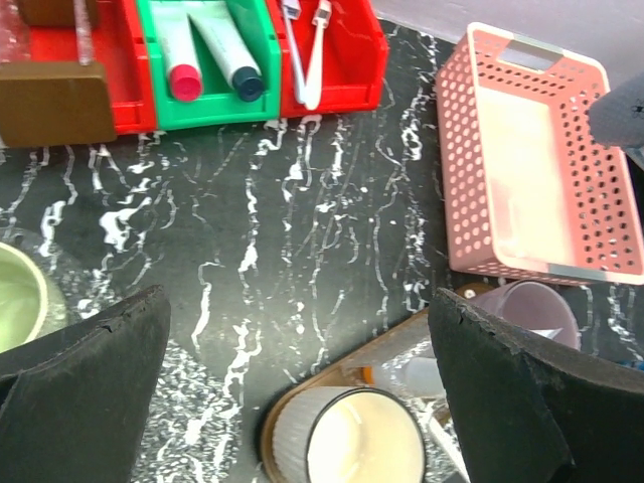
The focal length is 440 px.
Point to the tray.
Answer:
(385,345)

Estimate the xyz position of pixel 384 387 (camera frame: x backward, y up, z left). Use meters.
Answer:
(-0.328, -0.110, -0.047)

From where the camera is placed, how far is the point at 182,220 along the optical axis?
411 millimetres

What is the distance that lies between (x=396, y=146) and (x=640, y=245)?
29.4 centimetres

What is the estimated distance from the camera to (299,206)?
0.457 m

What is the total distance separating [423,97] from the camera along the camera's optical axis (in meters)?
0.563

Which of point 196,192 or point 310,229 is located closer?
point 196,192

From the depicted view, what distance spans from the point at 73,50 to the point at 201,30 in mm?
127

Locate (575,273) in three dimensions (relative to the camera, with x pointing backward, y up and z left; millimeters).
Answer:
(-446, -32, -256)

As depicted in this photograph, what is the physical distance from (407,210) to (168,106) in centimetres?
27.6

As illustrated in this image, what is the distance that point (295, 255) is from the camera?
1.444 feet

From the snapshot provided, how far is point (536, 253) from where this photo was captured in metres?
0.546

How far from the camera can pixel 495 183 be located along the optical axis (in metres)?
0.558

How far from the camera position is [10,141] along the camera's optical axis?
305 mm

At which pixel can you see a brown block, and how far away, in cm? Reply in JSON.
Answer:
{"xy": [42, 101], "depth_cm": 29.0}

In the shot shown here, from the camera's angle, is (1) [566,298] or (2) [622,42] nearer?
(1) [566,298]

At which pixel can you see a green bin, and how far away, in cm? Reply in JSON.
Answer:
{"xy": [209, 113], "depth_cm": 41.3}

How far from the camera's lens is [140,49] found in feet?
1.184

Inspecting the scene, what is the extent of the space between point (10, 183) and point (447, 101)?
1.560ft

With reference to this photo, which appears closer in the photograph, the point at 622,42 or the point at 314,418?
the point at 314,418
